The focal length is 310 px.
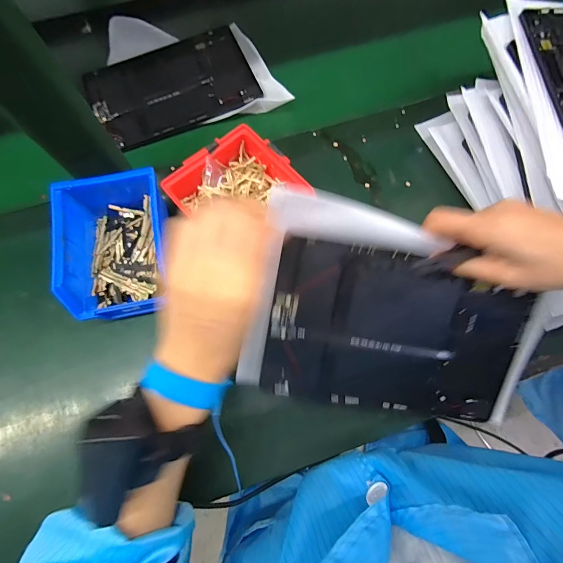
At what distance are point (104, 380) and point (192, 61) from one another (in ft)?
1.508

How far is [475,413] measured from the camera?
312mm

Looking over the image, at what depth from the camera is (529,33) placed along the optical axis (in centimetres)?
36.1

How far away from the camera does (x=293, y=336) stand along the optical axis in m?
0.290

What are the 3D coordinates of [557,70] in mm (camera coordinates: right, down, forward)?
(308, -236, 346)

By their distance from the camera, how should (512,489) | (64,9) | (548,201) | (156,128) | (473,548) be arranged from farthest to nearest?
(64,9)
(156,128)
(548,201)
(512,489)
(473,548)

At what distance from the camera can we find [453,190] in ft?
1.337

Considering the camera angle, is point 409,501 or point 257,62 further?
point 257,62

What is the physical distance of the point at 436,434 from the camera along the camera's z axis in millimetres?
441

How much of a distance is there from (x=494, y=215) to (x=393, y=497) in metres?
0.219

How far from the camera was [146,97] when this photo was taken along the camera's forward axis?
0.450 meters

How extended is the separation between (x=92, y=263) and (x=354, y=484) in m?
0.344

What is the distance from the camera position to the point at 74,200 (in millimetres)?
338

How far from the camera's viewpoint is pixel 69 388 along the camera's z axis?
0.337m

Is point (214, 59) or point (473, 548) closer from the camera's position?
point (473, 548)

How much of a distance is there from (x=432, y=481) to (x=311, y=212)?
0.773 feet

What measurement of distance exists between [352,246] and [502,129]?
0.260m

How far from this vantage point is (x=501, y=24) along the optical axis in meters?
0.367

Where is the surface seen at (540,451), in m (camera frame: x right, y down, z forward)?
(0.785, 0.516, 0.940)

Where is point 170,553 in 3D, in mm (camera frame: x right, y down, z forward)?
(-79, 194, 222)

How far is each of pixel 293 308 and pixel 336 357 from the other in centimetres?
6.6

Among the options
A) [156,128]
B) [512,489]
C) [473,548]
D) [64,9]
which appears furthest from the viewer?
[64,9]

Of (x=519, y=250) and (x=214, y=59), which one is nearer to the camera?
(x=519, y=250)
